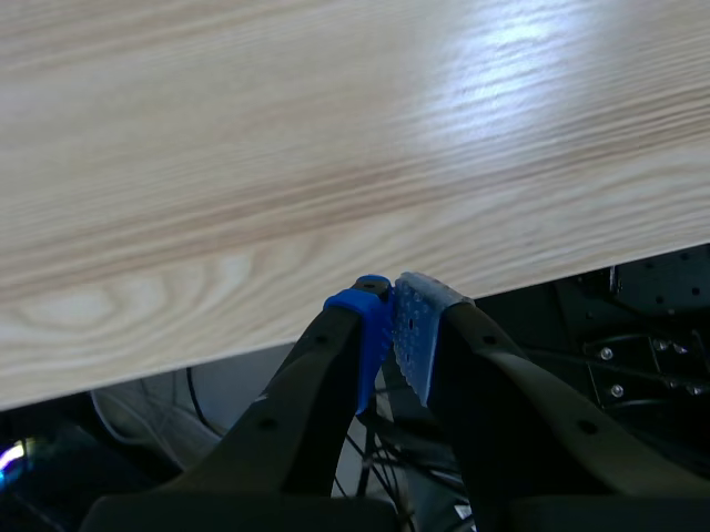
Estimate the distance from the camera to the table at pixel x=276, y=165. Use millimeters. Return JSON.
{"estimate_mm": 159}
dist pixel x=26, y=43 to the table at pixel x=276, y=165? Use millimeters. Return JSON.
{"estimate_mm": 113}
Now determine: pixel x=609, y=274 or pixel x=75, y=377, which is farther from the camera? Return JSON.
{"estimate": "pixel x=609, y=274"}
How far away from the viewer does pixel x=163, y=315 sit? Use millimeters. Return JSON.
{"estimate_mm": 156}
How far are pixel x=413, y=398 and pixel x=75, y=377 from each other? Use millimeters. Return JSON.
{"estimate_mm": 260}
Check whether the distance from the camera to pixel x=26, y=43 is below 310 mm. Return JSON.
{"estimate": true}
What's the camera's distance to pixel x=213, y=141? Use millimeters. Return JSON.
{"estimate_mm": 161}
Please report the distance between the lens and pixel x=413, y=398. Use millimeters. Return JSON.
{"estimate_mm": 360}
